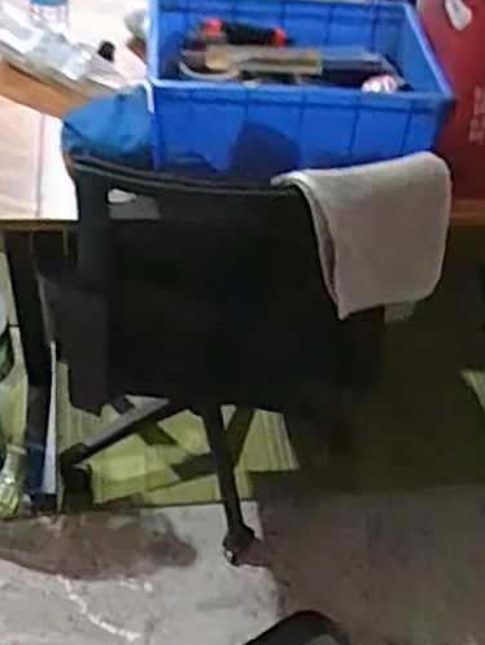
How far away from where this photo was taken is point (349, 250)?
0.924 m

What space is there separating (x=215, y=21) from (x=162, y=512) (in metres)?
0.883

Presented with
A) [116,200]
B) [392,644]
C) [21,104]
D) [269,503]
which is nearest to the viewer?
[116,200]

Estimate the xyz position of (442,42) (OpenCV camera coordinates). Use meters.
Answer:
(0.263, -0.366, 1.106)

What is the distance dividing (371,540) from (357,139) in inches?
31.24

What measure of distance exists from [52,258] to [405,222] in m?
0.543

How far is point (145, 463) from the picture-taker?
5.417 feet

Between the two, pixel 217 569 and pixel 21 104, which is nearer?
pixel 21 104

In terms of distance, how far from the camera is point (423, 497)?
161.7 centimetres

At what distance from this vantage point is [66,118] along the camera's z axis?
1.180 m

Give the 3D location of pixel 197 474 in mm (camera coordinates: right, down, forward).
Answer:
(-89, 306, 1650)

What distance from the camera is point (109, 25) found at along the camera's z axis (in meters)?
1.401

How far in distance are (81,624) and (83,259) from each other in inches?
26.15

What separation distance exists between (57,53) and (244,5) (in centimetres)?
28.2

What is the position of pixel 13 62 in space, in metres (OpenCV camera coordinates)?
(-0.345, -0.391, 1.304)

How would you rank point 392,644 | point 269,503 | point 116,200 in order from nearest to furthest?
point 116,200 → point 392,644 → point 269,503

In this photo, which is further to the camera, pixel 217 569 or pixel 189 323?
pixel 217 569

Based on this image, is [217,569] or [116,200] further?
[217,569]

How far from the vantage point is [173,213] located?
1090 mm

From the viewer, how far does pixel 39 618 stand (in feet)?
4.685

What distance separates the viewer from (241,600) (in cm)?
146.7

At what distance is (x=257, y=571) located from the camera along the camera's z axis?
4.965 feet

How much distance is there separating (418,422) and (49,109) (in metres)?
1.125
